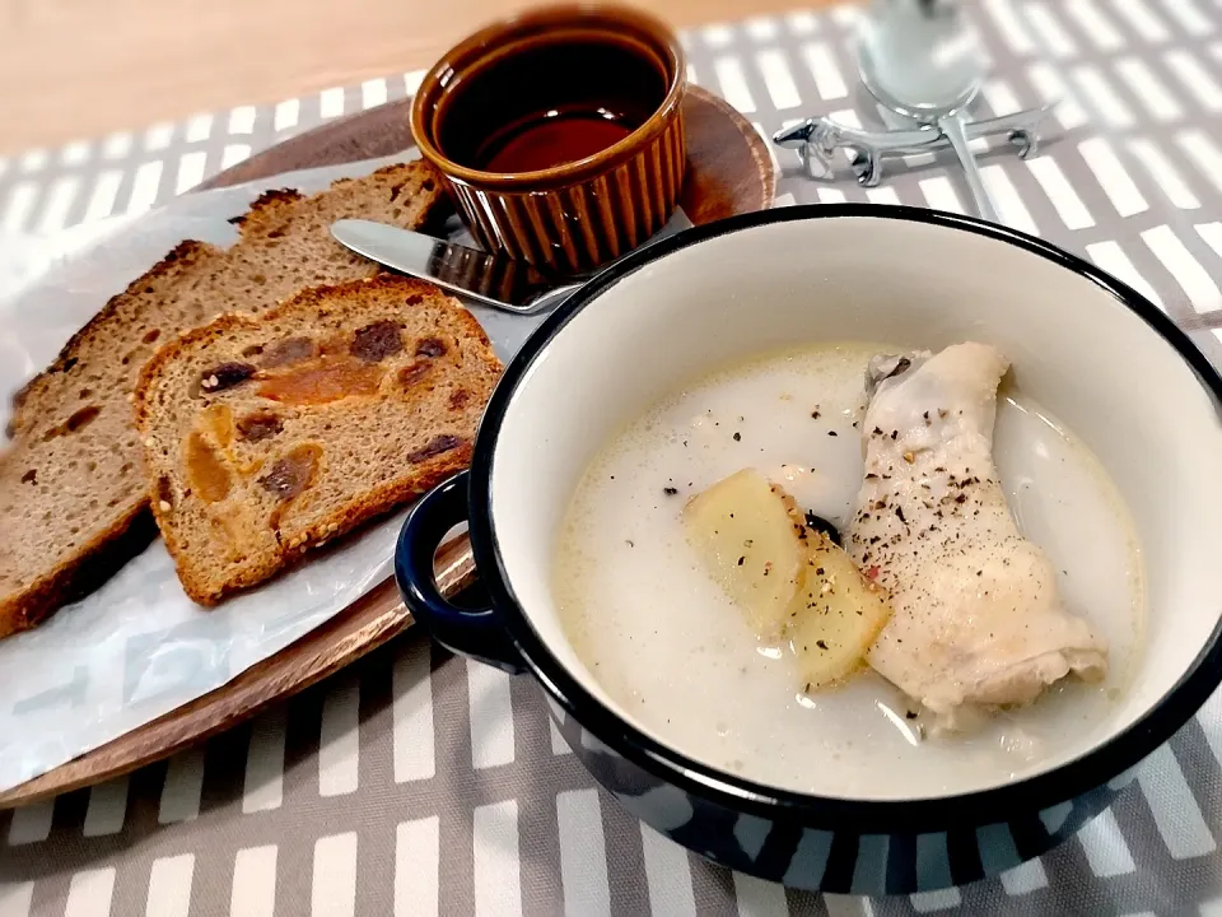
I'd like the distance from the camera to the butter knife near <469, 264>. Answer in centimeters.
It's about 40.9cm away.

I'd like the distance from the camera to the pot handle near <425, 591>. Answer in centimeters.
It's about 24.5cm away.

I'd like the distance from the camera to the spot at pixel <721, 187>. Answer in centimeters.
It's about 41.1cm away.

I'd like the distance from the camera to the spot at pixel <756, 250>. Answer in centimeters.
It's about 29.2cm away.

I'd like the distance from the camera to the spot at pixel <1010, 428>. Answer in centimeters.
It's about 29.7cm away.

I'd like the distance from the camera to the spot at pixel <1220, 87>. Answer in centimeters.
It's about 44.3cm away.

